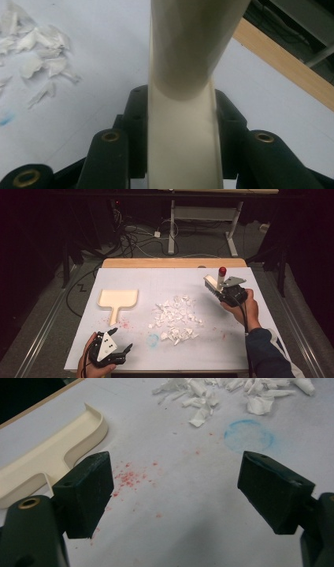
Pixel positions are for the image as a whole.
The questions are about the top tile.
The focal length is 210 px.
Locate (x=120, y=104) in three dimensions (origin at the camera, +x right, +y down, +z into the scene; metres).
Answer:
(-0.044, 0.009, 0.201)

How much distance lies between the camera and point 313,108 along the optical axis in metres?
0.302

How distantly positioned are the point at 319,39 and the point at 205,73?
164.7 cm

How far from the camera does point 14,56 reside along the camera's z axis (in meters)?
0.185

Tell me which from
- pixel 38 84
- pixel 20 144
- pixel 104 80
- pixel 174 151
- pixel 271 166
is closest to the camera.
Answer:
pixel 271 166

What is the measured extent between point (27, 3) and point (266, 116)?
0.298 meters

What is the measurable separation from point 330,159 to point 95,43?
0.309 m

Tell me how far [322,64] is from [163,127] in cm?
188.7

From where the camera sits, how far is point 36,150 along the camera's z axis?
15.7cm

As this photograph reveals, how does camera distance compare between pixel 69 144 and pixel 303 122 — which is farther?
pixel 303 122

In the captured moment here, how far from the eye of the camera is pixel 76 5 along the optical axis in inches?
9.43

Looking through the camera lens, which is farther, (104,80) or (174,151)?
(104,80)

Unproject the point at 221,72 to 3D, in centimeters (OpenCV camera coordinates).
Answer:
(6.7, -2.7, 27.0)

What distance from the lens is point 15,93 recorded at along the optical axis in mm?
170

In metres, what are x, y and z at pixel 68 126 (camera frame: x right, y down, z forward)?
(-0.082, 0.027, 0.174)

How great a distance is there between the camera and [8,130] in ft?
0.512

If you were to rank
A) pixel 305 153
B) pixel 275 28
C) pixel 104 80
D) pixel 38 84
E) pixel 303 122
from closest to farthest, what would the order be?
pixel 38 84
pixel 104 80
pixel 305 153
pixel 303 122
pixel 275 28

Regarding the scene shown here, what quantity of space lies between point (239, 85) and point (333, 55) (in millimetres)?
1615

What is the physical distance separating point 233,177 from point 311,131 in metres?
0.254

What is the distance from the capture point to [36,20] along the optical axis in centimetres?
21.1

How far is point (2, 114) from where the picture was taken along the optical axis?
0.160 m

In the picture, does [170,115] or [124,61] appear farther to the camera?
[124,61]

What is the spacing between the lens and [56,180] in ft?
0.199
